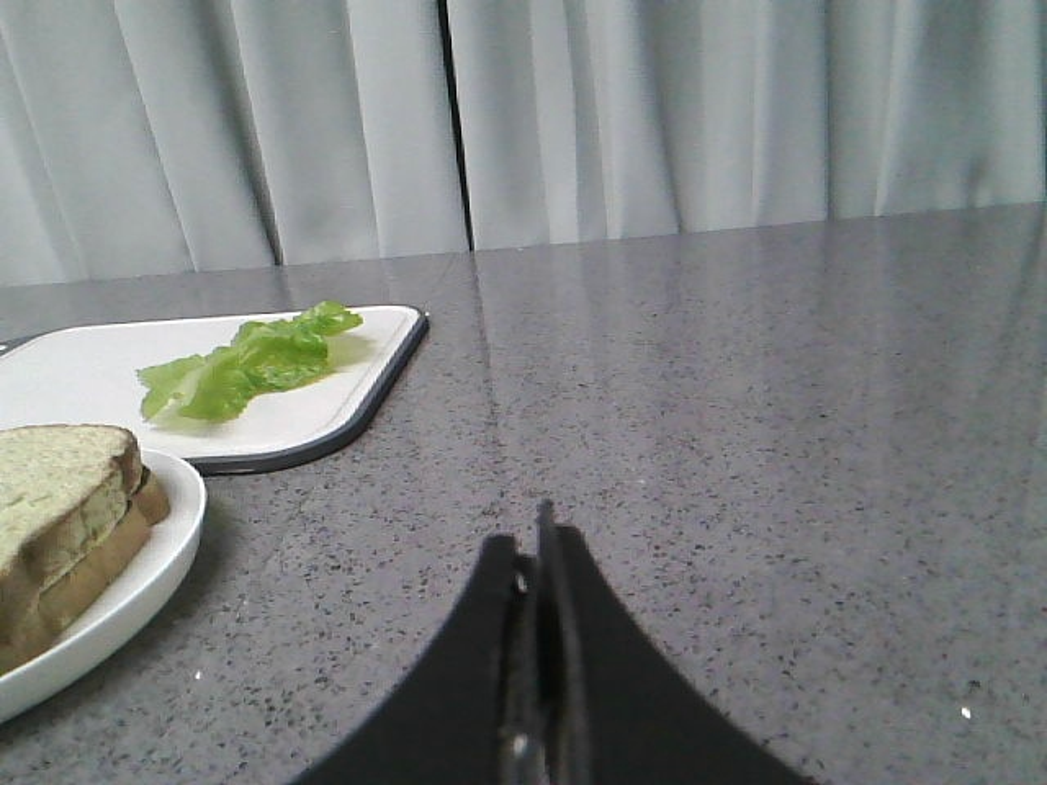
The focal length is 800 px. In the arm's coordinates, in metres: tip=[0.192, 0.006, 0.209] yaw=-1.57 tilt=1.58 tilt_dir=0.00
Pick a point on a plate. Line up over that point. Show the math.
Plate: pixel (44, 674)
Spot straight below the gripper: below the image
Gap right in the image ≈ -0.158 m
Gap up in the image ≈ 0.099 m
Image right, in the arm's axes = (cos(yaw), sin(yaw)) = (cos(-1.57), sin(-1.57)) = (0.001, -1.000)
Image up, in the arm's axes = (-sin(yaw), cos(yaw)) = (1.000, 0.001)
Move = gap right · image right + gap up · image up = -0.158 · (0.001, -1.000) + 0.099 · (1.000, 0.001) = (0.099, 0.158) m
New position = tip + move = (0.192, 0.006) + (0.099, 0.158) = (0.291, 0.164) m
Distance to move = √(0.099² + 0.158²) = 0.186 m
Lined up to begin with (within 0.02 m)? 0.186 ≥ 0.02, so no
